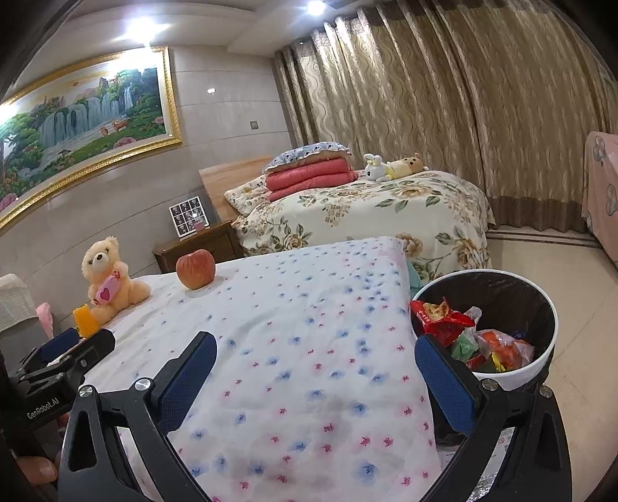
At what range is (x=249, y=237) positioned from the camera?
4.929 feet

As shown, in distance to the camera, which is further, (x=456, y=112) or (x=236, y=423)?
(x=456, y=112)

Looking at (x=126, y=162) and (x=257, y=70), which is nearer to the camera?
(x=126, y=162)

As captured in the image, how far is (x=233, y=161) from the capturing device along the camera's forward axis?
182.6 cm

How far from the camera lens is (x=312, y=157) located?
1.41 meters

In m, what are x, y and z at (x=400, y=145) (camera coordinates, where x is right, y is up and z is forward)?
(0.725, 1.010, 1.724)

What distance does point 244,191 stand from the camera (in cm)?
174.2

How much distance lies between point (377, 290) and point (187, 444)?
0.27 meters

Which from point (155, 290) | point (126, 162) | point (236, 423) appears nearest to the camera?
point (236, 423)

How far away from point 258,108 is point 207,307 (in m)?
2.37

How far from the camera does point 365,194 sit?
3.485 feet

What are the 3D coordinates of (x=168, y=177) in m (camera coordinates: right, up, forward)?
(-1.103, 0.666, 1.472)

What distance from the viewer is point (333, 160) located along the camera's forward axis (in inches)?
55.37

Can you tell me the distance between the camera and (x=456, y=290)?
311 mm

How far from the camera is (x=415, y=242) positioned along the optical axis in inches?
32.94

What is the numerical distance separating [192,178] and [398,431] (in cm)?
198.8

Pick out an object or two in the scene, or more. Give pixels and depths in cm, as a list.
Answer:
- black liner (501,301): 27.5 cm

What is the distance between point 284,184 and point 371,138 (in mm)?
1012
